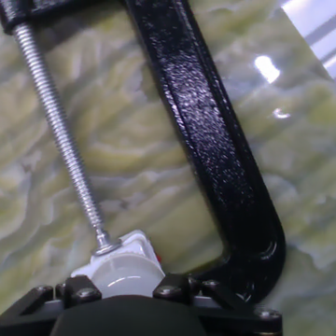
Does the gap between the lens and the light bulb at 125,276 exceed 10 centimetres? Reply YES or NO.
YES
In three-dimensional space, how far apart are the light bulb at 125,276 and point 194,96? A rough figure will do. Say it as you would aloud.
sixteen centimetres
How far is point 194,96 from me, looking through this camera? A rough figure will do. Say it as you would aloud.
thirty-two centimetres
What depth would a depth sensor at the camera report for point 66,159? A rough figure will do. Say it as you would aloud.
thirty centimetres
